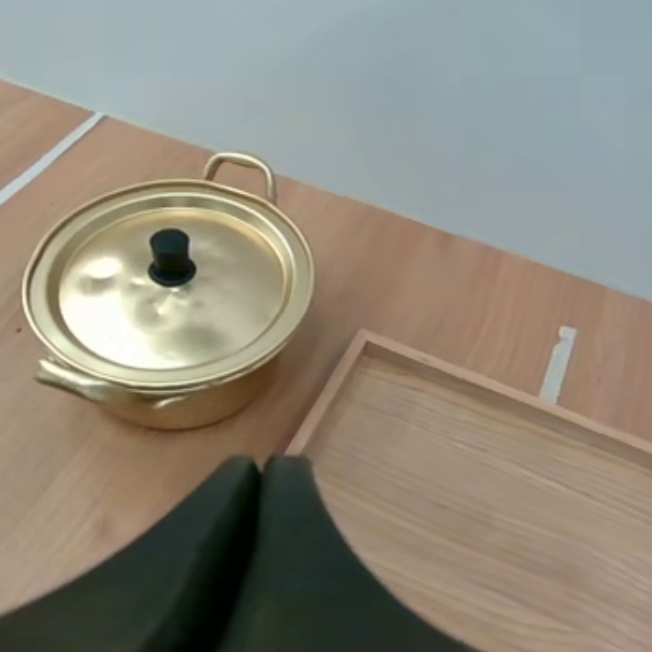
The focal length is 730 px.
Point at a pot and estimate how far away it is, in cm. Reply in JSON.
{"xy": [169, 380], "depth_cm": 37.7}
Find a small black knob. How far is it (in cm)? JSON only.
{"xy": [172, 256], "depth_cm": 40.7}
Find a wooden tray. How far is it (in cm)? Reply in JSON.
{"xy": [550, 516], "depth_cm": 40.9}
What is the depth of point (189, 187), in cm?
48.3
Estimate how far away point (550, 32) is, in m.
0.45
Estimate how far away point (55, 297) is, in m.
0.42
